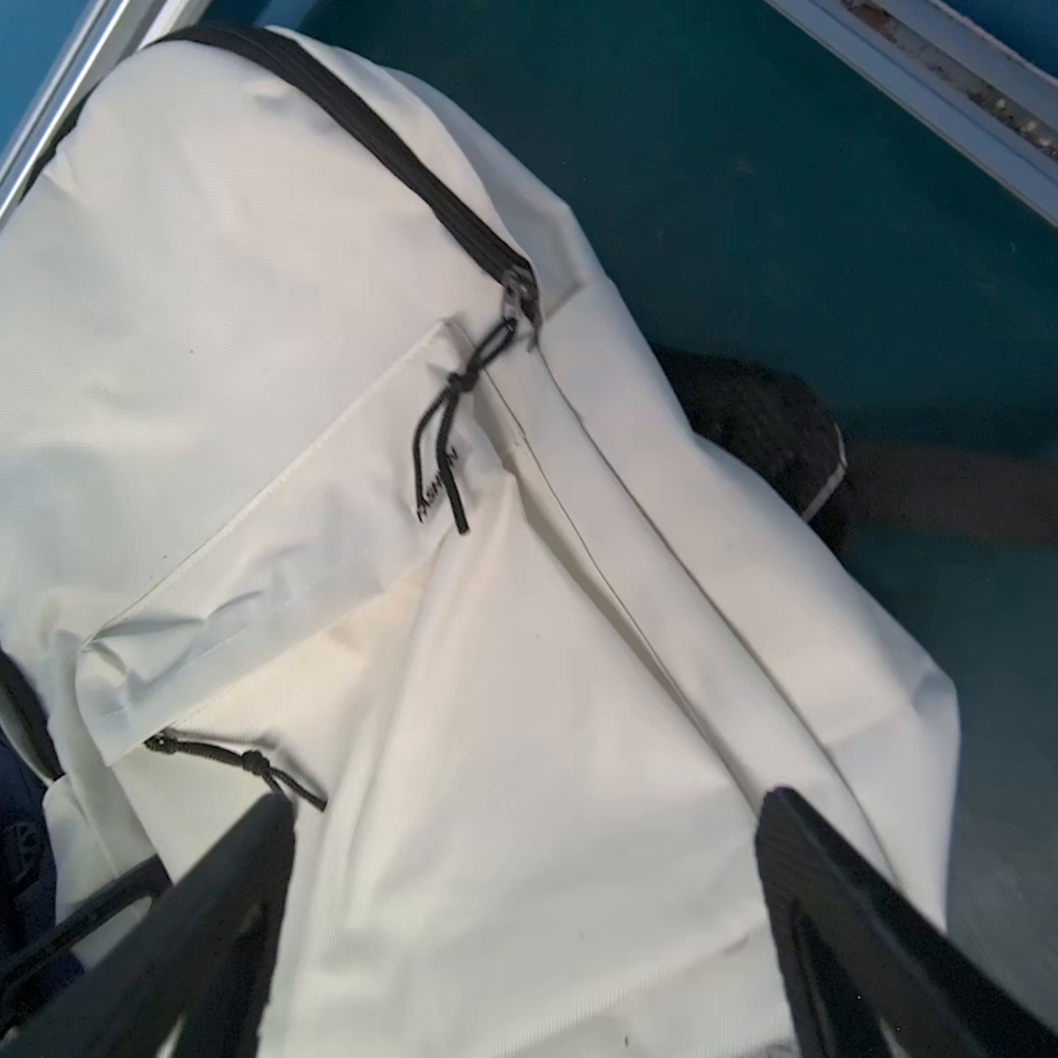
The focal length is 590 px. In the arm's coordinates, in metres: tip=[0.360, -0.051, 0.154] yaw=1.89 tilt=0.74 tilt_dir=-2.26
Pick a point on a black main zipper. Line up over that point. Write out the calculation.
Black main zipper: at (404, 155)
Where the gripper would land: (674, 735)
Gap right in the image ≈ -0.080 m
Gap up in the image ≈ 0.186 m
Image right, in the arm's axes = (cos(yaw), sin(yaw)) = (cos(1.89), sin(1.89)) = (-0.314, 0.949)
Image up, in the arm's axes = (-sin(yaw), cos(yaw)) = (-0.949, -0.314)
Move = gap right · image right + gap up · image up = -0.080 · (-0.314, 0.949) + 0.186 · (-0.949, -0.314) = (-0.151, -0.134) m
Goal = tip + move = (0.360, -0.051) + (-0.151, -0.134) = (0.209, -0.185) m
Distance to move = √((-0.151)² + (-0.134)²) = 0.202 m
Lined up already (within 0.02 m)? 0.202 ≥ 0.02, so no
